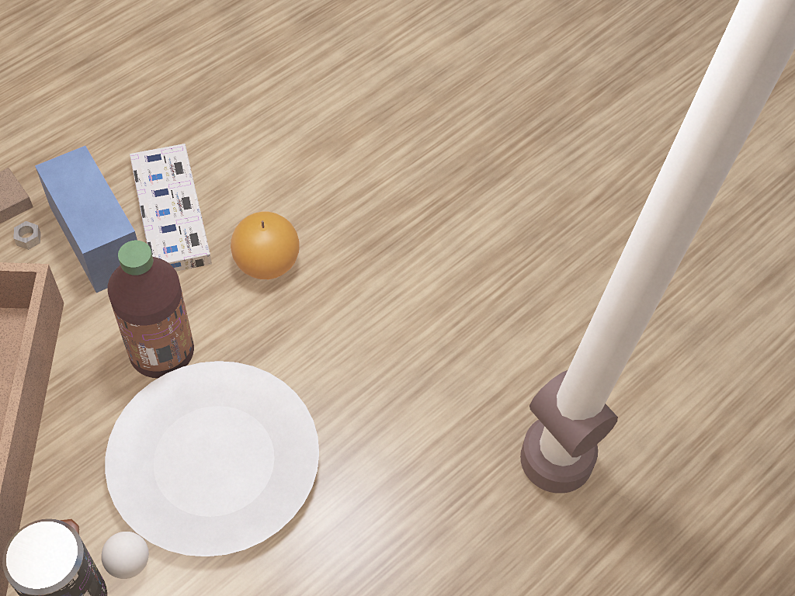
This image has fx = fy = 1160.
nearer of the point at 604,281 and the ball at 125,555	The ball at 125,555.
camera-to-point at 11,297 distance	121.0 centimeters.
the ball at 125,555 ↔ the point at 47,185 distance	41.2 centimeters.
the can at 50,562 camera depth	96.1 centimeters.
